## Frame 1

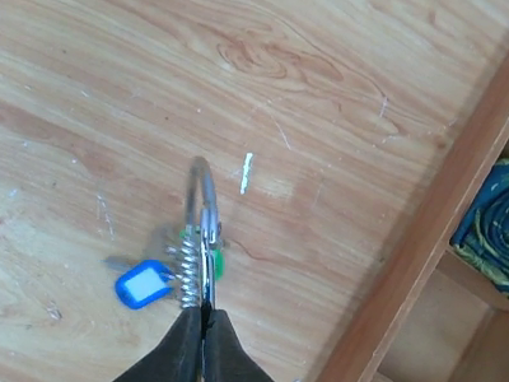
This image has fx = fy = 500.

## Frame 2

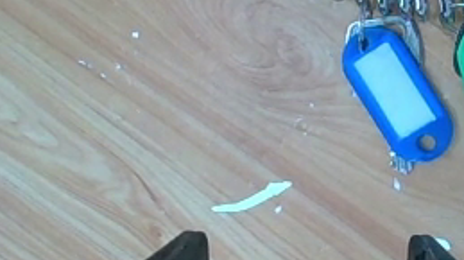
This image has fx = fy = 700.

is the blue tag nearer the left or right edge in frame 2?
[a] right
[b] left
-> [a] right
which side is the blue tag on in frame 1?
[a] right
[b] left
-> [b] left
